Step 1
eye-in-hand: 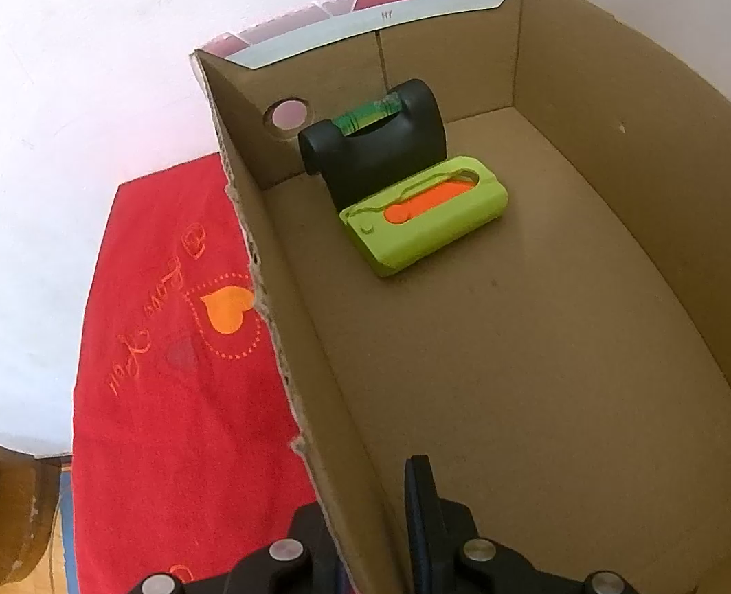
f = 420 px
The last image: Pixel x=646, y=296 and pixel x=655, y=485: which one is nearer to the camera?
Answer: Pixel x=655, y=485
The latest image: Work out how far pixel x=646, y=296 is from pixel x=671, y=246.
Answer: 1.2 in
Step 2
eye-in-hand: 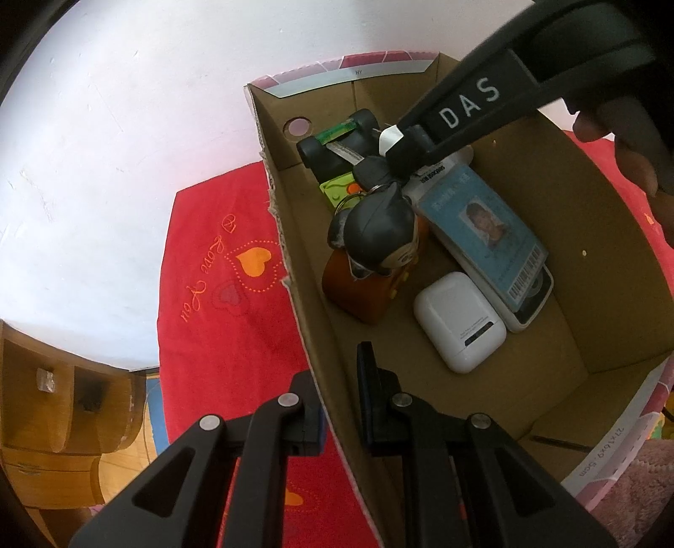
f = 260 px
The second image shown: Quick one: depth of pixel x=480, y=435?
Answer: 2.3 in
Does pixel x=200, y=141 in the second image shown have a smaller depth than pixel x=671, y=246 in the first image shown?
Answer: No
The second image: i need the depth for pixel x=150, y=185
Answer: 10.3 in
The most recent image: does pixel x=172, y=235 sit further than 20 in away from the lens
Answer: No
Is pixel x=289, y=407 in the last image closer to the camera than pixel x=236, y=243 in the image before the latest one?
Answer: Yes
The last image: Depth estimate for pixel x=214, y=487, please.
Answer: 1.9 in
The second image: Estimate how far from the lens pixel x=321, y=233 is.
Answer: 7.5 in
